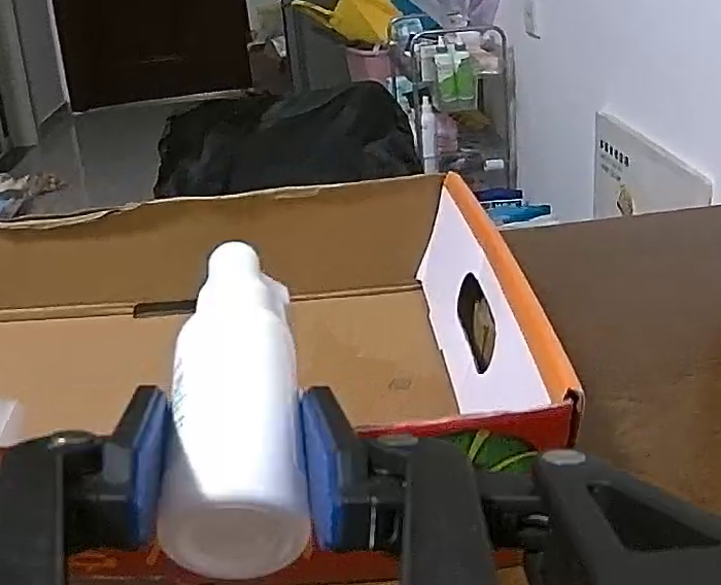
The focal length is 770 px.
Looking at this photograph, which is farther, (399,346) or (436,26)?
(436,26)

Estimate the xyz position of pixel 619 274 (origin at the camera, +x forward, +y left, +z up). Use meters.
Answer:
(0.463, -0.163, 0.009)

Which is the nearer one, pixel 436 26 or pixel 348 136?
pixel 348 136

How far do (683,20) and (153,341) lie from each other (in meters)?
0.962

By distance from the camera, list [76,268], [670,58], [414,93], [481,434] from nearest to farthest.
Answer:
[481,434] → [76,268] → [670,58] → [414,93]

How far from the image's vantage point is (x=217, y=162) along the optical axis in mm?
1428

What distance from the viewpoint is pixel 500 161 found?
2.000 m

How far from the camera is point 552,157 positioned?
1.721 metres

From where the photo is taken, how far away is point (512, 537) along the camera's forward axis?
0.097 m

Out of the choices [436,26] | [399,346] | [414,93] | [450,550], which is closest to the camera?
[450,550]

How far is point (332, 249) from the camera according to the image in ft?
1.461

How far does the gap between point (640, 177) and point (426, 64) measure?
75.5cm

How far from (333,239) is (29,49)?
403.3 cm

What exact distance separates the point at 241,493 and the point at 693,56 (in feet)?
3.646

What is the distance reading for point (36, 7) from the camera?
3.968 metres

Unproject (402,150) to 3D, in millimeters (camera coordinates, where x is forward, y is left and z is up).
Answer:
(1451, -82, 268)

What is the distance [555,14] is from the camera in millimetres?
1553

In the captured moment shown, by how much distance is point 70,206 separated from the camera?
2883 millimetres

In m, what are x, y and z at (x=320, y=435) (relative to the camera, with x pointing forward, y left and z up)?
(0.118, 0.006, -0.022)

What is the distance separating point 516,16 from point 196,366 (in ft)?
6.112

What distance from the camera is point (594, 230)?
526 millimetres

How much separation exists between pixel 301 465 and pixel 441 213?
31.8 centimetres

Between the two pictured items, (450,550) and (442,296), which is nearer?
(450,550)
